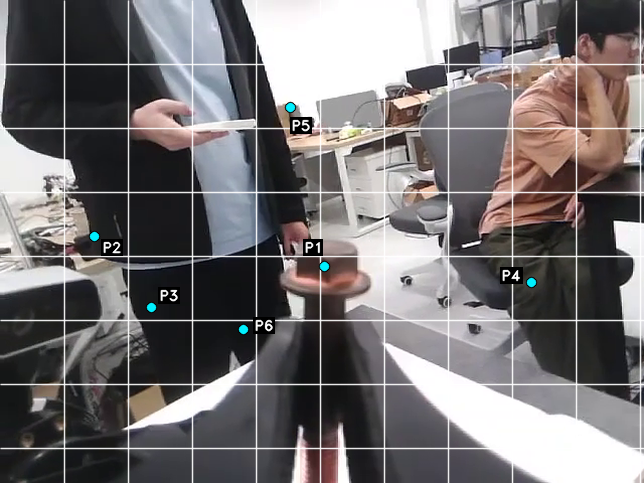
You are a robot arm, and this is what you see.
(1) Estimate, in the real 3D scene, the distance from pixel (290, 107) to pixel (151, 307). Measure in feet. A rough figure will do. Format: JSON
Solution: {"estimate_ft": 11}
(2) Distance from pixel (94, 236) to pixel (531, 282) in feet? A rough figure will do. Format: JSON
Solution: {"estimate_ft": 4}
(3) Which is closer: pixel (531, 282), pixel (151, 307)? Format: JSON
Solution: {"estimate": "pixel (151, 307)"}
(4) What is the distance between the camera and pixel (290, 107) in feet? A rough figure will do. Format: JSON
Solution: {"estimate_ft": 14}
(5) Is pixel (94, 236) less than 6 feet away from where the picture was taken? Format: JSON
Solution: {"estimate": true}
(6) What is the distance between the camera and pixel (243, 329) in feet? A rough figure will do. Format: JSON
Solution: {"estimate_ft": 4}
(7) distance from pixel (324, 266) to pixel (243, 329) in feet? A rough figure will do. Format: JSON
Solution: {"estimate_ft": 4}
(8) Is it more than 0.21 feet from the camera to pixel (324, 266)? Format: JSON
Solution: {"estimate": true}
